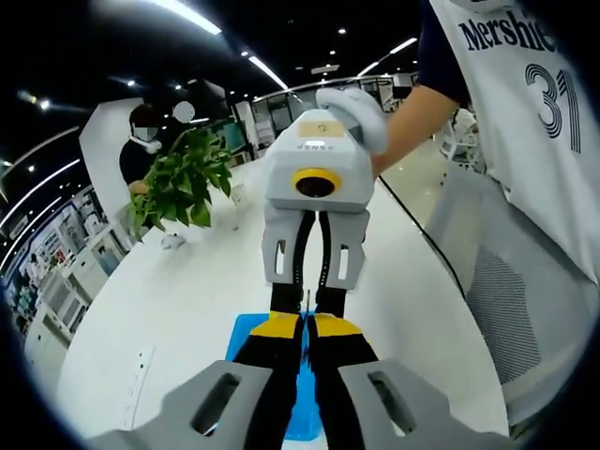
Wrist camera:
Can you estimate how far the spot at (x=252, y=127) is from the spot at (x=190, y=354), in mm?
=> 6830mm
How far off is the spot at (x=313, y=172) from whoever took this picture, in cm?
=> 10.6cm
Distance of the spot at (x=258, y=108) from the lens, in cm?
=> 560.3cm
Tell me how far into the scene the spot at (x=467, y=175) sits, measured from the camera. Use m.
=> 0.260m
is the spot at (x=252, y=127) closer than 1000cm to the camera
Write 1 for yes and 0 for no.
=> 1
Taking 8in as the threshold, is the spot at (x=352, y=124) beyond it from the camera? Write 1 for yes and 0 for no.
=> 0
